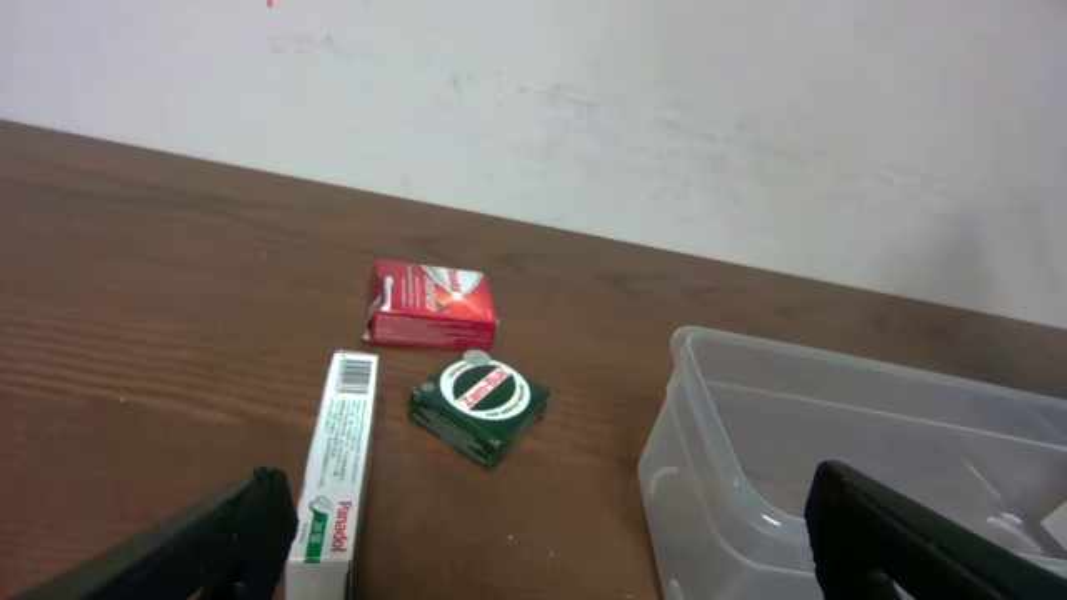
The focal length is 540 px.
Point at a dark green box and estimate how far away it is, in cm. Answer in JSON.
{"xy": [479, 405], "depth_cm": 31.9}
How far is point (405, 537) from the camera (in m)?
0.266
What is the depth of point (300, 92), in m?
0.533
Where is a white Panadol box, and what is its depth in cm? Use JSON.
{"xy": [335, 474], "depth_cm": 22.6}
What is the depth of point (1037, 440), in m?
0.347
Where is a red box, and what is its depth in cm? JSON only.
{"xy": [430, 300], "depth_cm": 38.7}
